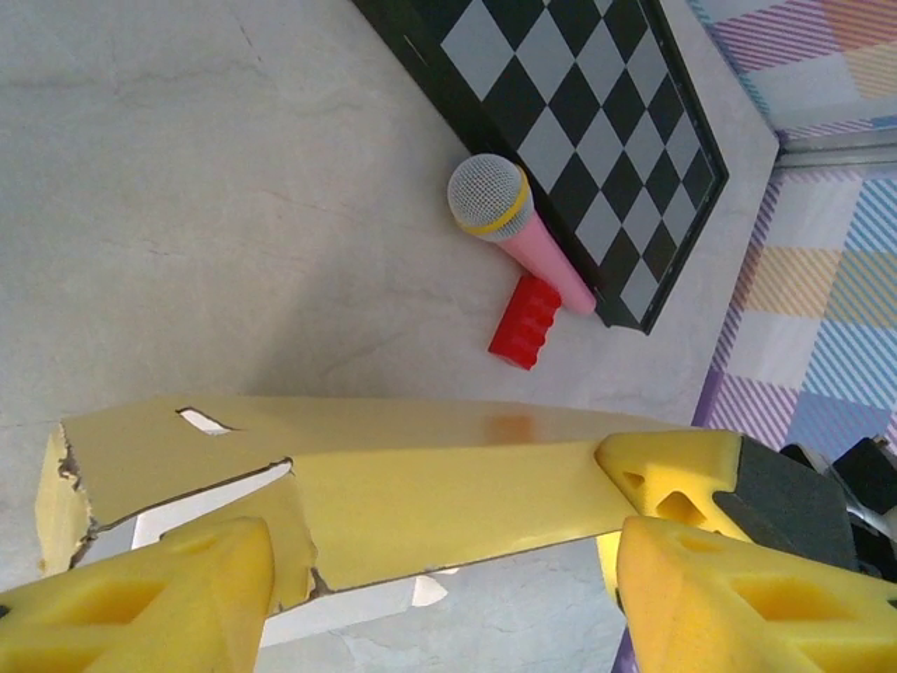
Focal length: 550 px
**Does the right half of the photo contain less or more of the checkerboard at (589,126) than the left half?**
more

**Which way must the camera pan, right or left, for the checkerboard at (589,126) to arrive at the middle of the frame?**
right

